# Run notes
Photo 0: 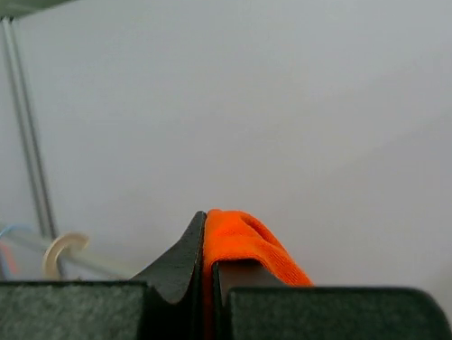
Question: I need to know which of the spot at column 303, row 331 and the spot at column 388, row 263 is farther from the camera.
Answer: For the spot at column 303, row 331 versus the spot at column 388, row 263, the deeper object is the spot at column 388, row 263.

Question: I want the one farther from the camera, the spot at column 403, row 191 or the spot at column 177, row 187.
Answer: Of the spot at column 403, row 191 and the spot at column 177, row 187, the camera is farther from the spot at column 177, row 187.

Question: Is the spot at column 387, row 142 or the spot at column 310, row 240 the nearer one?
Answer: Of the spot at column 387, row 142 and the spot at column 310, row 240, the one in front from the camera's view is the spot at column 387, row 142.

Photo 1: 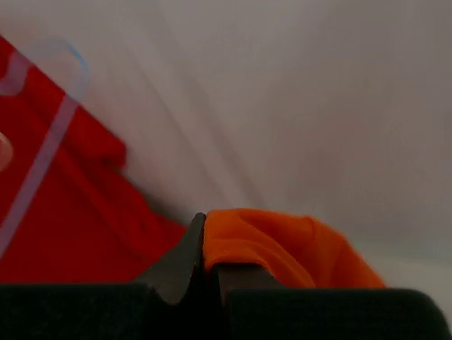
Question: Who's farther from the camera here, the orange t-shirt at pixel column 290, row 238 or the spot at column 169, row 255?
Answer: Of the orange t-shirt at pixel column 290, row 238 and the spot at column 169, row 255, the one sitting further away is the orange t-shirt at pixel column 290, row 238.

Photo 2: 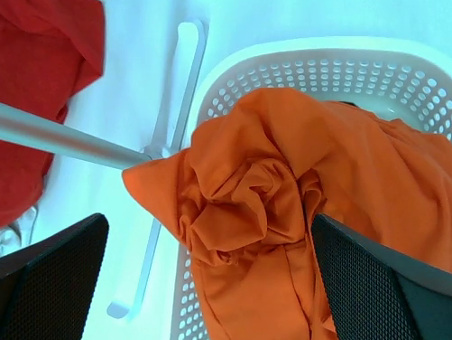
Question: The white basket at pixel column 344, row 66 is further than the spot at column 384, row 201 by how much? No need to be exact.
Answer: The front-to-back separation from the spot at column 384, row 201 back to the white basket at pixel column 344, row 66 is 10 cm.

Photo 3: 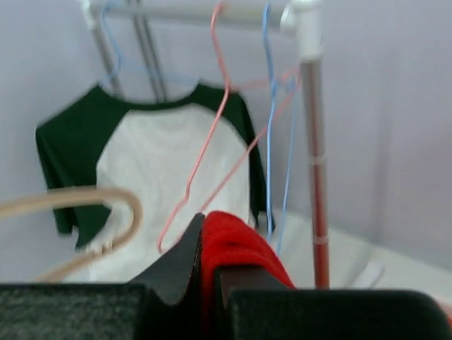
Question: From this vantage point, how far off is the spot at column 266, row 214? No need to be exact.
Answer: Looking through the camera, the spot at column 266, row 214 is about 78 cm away.

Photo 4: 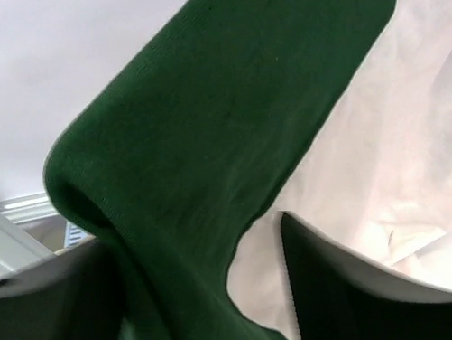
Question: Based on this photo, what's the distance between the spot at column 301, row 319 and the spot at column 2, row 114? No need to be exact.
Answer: A straight line from the spot at column 301, row 319 to the spot at column 2, row 114 would be 54 cm long.

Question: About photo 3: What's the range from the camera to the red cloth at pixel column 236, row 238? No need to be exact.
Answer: Relative to the camera, the red cloth at pixel column 236, row 238 sits at a depth of 11 cm.

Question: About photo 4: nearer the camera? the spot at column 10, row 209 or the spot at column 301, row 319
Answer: Of the spot at column 301, row 319 and the spot at column 10, row 209, the one nearer the lens is the spot at column 301, row 319.

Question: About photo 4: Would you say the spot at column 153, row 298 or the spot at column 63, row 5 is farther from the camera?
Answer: Between the spot at column 153, row 298 and the spot at column 63, row 5, the object deeper in the scene is the spot at column 63, row 5.

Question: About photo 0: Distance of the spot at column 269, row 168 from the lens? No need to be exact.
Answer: The spot at column 269, row 168 has a depth from the camera of 56 cm.

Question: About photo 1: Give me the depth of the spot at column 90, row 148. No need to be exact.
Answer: The z-distance from the camera to the spot at column 90, row 148 is 47 cm.

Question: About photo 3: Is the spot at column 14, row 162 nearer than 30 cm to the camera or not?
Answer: no

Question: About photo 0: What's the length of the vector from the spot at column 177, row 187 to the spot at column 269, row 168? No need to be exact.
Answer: The 3D distance between the spot at column 177, row 187 and the spot at column 269, row 168 comes to 18 cm.

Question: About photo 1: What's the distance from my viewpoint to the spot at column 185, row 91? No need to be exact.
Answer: The depth at the spot at column 185, row 91 is 37 cm.

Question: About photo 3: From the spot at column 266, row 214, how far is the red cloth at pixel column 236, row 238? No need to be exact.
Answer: distance from the spot at column 266, row 214 to the red cloth at pixel column 236, row 238 is roughly 68 cm

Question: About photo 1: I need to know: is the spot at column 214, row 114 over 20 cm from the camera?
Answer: yes

